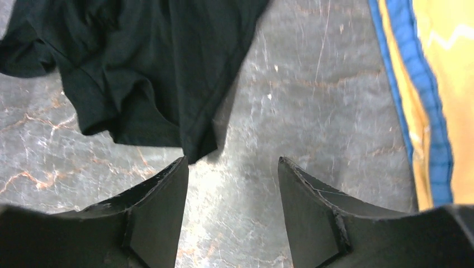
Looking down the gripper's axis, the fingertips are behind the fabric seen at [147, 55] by 4.8 inches.
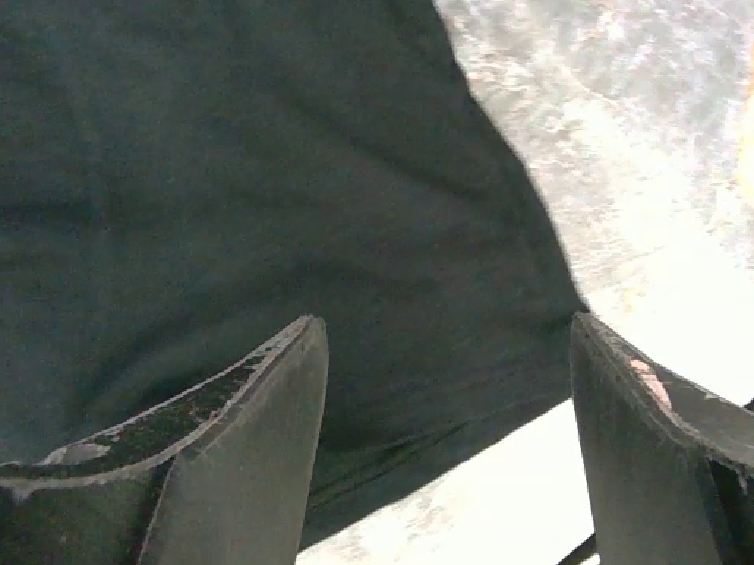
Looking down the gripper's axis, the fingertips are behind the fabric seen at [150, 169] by 2.7 inches.
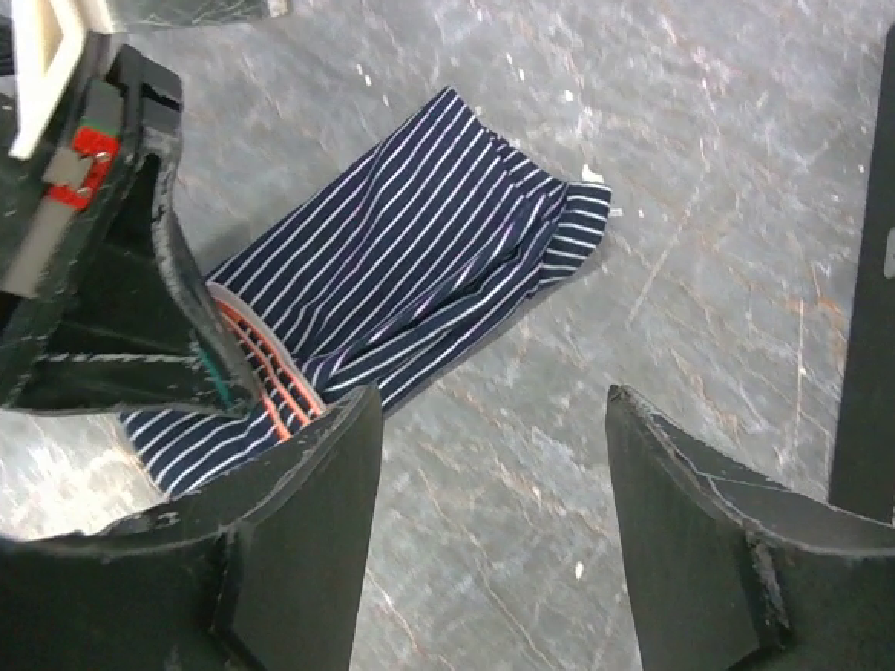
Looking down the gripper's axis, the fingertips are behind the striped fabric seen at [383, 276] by 4.4 inches.
